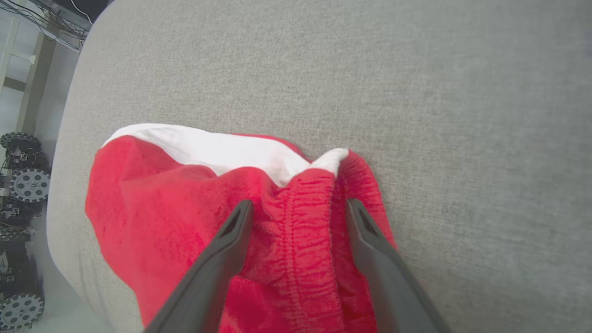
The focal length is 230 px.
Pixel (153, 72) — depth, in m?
Around 0.225 m.
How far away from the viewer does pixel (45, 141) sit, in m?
Its depth is about 1.394 m.
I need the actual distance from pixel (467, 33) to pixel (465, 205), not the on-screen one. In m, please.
That's roughly 0.078 m.
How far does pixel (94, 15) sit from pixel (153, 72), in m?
Looks like 1.310 m.
